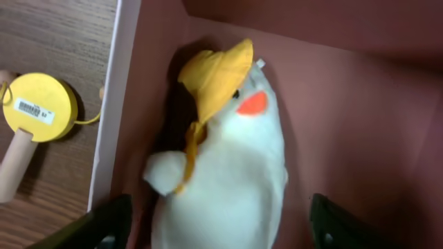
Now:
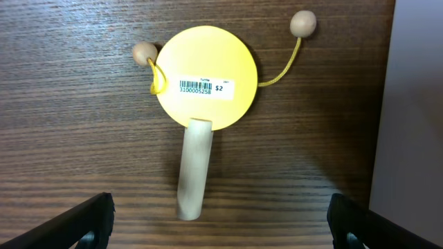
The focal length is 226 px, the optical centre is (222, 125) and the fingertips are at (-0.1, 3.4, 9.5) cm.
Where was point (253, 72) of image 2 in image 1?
[68, 112]
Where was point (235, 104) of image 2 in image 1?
[52, 128]
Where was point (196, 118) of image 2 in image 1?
[22, 129]
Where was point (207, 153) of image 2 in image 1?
[26, 154]
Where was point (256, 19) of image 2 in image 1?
[87, 81]
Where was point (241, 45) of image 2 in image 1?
[65, 94]
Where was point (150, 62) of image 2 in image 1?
[3, 84]
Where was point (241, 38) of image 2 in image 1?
[76, 90]
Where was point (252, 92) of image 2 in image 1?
[65, 124]
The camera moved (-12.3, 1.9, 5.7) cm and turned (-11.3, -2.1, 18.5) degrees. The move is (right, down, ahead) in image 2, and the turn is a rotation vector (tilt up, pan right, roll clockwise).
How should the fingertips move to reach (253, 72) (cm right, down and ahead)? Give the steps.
Match in image 1: (68, 112)
Lens distortion: small
Without the rotation = (68, 112) rotated by (11.3, 2.1, -18.5) degrees = (75, 116)
Parallax in x = 75 - 253 = -178 px
Pixels from centre = 75 - 222 = -147 px
Depth = (focal length * move right - pixels from centre * move ahead) / parallax = (226 * (-12.3) - (-147) * 5.7) / (-178) = (-2779.8 - (-837.9)) / (-178) = -1941.9 / (-178) = 10.9 cm
Right of the camera = (x - centre x) * depth / focal length = (253 - 222) * 10.9 / 226 = 1.5 cm
Down from the camera = (y - centre y) * depth / focal length = (72 - 125) * 10.9 / 226 = -2.6 cm
Offset = (right, down, depth) - fingertips = (1.5, -2.6, 10.9) - (-0.1, 3.4, 9.5) = (1.6, -6.0, 1.4) cm
Is that point where the fingertips would close? no
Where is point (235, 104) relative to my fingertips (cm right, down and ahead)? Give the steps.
Match in image 1: (52, 128)
Lens distortion: small
Without the rotation = (52, 128) rotated by (11.3, 2.1, -18.5) degrees = (68, 136)
Parallax in x = 68 - 235 = -167 px
Pixels from centre = 68 - 222 = -154 px
Depth = (focal length * move right - pixels from centre * move ahead) / parallax = (226 * (-12.3) - (-154) * 5.7) / (-167) = (-2779.8 - (-877.8)) / (-167) = -1902 / (-167) = 11.4 cm
Right of the camera = (x - centre x) * depth / focal length = (235 - 222) * 11.4 / 226 = 0.7 cm
Down from the camera = (y - centre y) * depth / focal length = (104 - 125) * 11.4 / 226 = -1.1 cm
Offset = (right, down, depth) - fingertips = (0.7, -1.1, 11.4) - (-0.1, 3.4, 9.5) = (0.8, -4.5, 1.9) cm
Is that point where the fingertips would close? no
